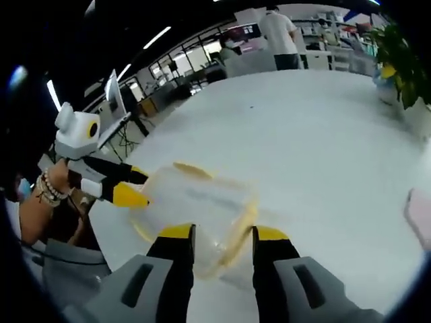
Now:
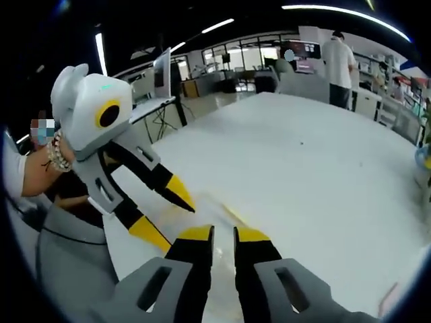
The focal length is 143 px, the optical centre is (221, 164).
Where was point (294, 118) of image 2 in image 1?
[244, 92]
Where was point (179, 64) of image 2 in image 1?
[131, 87]
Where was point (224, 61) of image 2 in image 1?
[172, 70]
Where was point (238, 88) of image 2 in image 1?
[192, 91]
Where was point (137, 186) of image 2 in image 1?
hidden
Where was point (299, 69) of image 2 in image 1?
[243, 53]
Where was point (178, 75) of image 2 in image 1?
[132, 98]
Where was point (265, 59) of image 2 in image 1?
[210, 54]
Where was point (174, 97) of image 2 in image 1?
[129, 112]
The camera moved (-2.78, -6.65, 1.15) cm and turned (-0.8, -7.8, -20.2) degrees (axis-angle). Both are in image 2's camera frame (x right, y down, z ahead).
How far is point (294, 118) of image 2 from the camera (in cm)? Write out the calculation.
Match in image 1: (244, 92)
Lens distortion: too large to triangulate
Depth by eye: about 53.9 cm
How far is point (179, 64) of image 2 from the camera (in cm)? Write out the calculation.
Match in image 1: (131, 87)
Lens distortion: too large to triangulate
Depth by eye: about 468.4 cm
